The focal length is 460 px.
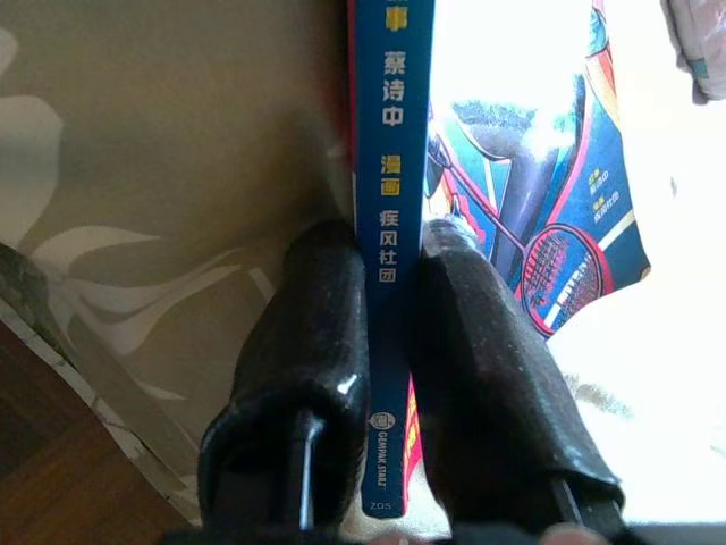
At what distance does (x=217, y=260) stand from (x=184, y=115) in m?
0.03

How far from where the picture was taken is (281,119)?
76 mm

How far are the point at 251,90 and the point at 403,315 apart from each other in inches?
1.82

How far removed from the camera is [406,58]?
0.06m

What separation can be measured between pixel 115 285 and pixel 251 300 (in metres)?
0.03

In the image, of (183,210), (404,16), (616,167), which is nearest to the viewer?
(404,16)

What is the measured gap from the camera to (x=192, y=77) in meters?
0.07

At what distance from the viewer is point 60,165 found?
0.08 m

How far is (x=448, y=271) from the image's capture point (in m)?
0.07

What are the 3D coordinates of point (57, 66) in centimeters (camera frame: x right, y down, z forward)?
(-4.7, -3.1, 7.0)

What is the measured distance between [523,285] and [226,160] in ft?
0.31

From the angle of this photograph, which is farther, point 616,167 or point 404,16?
point 616,167

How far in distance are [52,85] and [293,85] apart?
0.04 metres

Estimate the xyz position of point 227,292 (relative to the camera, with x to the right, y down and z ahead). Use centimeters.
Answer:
(-2.7, 0.5, 9.3)

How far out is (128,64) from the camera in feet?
0.23

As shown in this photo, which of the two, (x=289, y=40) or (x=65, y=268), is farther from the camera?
(x=65, y=268)

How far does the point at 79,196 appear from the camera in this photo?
0.270 feet

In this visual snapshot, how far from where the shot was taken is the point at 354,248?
0.257 ft

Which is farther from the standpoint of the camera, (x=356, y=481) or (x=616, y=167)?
(x=616, y=167)

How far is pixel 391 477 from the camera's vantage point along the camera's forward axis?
0.12m

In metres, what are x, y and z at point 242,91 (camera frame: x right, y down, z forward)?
(-0.019, -0.028, 0.073)

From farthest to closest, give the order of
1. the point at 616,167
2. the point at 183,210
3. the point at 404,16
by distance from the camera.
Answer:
1. the point at 616,167
2. the point at 183,210
3. the point at 404,16

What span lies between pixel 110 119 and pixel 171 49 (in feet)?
0.05
